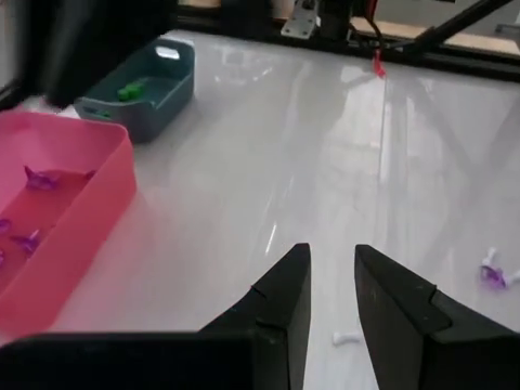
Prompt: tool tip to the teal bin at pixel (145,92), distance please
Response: Approximately 449 millimeters

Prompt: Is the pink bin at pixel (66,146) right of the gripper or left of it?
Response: Left

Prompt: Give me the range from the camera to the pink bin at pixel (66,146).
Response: Approximately 343 millimeters

